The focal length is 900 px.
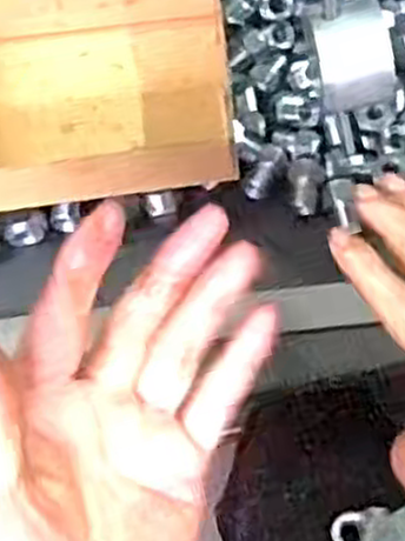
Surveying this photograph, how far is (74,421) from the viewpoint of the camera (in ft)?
0.996

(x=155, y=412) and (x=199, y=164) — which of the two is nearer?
(x=155, y=412)

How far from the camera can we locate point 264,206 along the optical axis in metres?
0.521

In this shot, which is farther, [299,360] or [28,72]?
[299,360]

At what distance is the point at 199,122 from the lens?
49.9 centimetres

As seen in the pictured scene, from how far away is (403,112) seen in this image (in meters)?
0.517

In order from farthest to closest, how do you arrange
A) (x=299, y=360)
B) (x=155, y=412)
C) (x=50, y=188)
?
1. (x=299, y=360)
2. (x=50, y=188)
3. (x=155, y=412)

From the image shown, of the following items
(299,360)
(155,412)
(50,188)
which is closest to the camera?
(155,412)

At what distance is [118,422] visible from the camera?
1.013ft

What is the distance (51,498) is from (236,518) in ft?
1.256

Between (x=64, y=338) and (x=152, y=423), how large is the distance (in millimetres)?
41

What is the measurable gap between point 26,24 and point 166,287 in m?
0.277

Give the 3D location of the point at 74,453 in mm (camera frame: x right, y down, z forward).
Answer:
(-40, 57, 301)

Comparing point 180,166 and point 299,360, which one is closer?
point 180,166

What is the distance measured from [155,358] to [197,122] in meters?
0.221

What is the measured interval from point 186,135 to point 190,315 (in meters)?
0.215

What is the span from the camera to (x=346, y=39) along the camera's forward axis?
540mm

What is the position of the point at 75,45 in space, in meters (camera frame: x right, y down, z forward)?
(-0.075, -0.133, 0.529)

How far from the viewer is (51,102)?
1.707ft

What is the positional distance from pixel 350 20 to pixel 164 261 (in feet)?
0.976

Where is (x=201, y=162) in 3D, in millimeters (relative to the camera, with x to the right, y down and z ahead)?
(0, -58, 485)

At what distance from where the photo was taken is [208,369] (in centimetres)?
31.3

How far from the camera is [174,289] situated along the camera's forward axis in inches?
12.08
